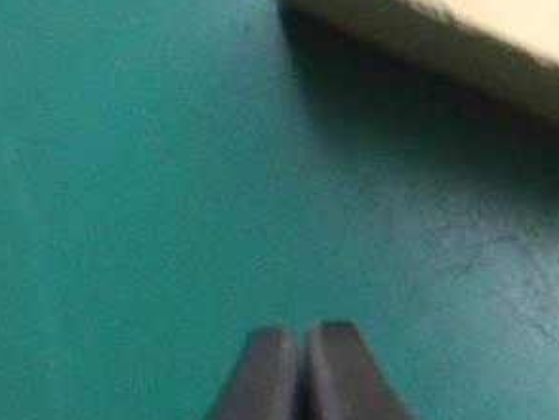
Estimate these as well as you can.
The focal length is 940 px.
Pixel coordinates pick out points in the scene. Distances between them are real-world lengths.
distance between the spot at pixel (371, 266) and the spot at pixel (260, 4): 12.8 cm.
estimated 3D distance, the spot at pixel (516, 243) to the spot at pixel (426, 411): 6.5 cm.
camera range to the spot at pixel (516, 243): 32.7 cm.
